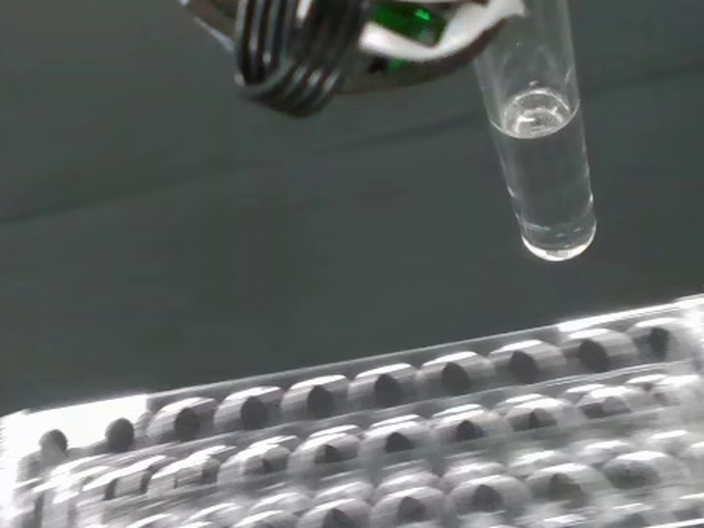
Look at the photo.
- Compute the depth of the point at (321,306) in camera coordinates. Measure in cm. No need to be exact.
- Approx. 44 centimeters.
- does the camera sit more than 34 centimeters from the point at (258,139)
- Yes.
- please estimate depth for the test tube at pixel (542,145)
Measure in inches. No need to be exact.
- Approx. 15 inches.
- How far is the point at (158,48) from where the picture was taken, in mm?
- Approx. 603 millimeters.
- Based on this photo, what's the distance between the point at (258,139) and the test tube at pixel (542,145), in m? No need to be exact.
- Approx. 0.21 meters.
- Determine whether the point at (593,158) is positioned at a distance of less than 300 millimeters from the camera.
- No.
